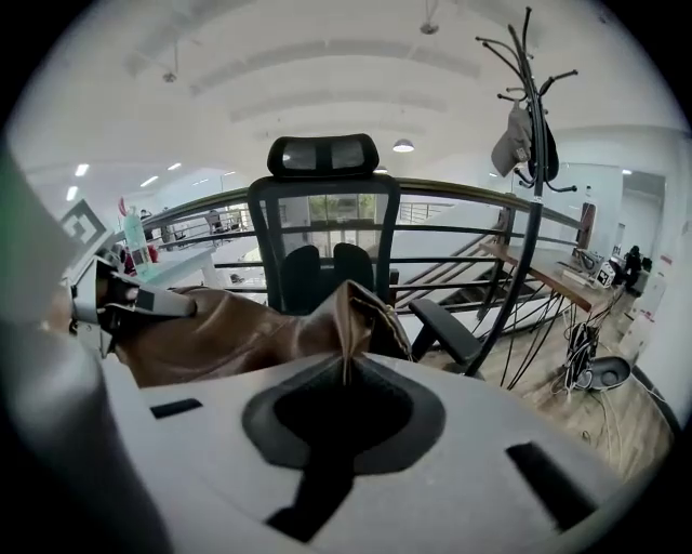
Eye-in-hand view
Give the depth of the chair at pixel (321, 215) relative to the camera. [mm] 516
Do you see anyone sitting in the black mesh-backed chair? No, nobody is sitting in the chair.
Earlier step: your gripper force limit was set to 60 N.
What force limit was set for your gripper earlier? My gripper force limit was set to 60 N.
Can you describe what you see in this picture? I see a bright indoor office space through a wide fisheye view, with a black mesh-backed chair in front of a railing, a brown leathery item, a coat stand and a table with cables on the right.
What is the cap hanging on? The cap is hanging on the black coat stand.
